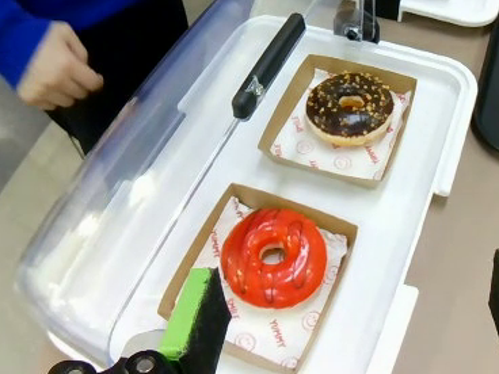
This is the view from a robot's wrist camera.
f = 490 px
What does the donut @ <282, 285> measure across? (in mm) I'd say 90 millimeters.
